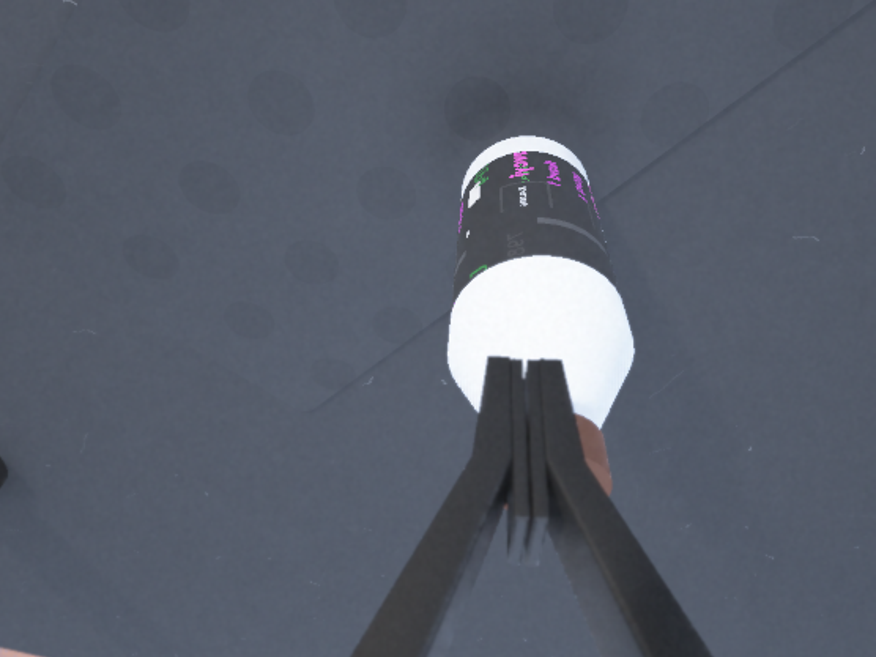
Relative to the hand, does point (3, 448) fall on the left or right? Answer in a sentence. Aligning the TCP with point (3, 448) requires a shift to the left.
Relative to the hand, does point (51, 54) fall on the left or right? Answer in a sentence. Aligning the TCP with point (51, 54) requires a shift to the left.
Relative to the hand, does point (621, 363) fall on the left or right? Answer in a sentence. Aligning the TCP with point (621, 363) requires a shift to the right.
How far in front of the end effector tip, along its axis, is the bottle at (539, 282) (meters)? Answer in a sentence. To be level with the bottle at (539, 282), the gripper must still advance 0.048 m.
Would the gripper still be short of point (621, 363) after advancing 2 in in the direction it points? No.
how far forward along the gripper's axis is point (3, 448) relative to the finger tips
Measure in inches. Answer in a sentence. Along where the gripper points, the separation between its tips and point (3, 448) is 5.7 in.
